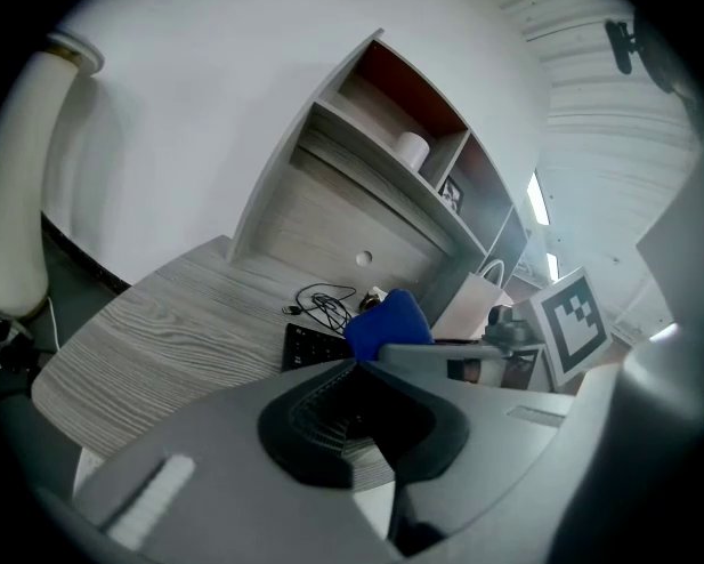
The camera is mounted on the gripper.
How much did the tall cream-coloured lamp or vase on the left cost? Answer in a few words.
Can't tell from the photo.

Tell me the distance between the spot at pixel <389, 322> and the spot at <401, 202>. Give it in centimetres.
39.9 cm

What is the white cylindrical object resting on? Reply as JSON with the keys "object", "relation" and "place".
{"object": "white cylindrical object", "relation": "on", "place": "shelf above the desk"}

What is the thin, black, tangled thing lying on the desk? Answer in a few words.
A cable.

Tell me the distance between the camera and the spot at <291, 335>. Give it in centimetres.
18.9 cm

Give me the difference in range between the spot at <367, 214> and the spot at pixel <389, 322>, the first being farther. Give it in centimetres.
29.4 cm

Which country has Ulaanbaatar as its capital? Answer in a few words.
Mongolia.

Who is nearer to the camera, the spot at <243, 331> or the spot at <482, 227>?
the spot at <243, 331>

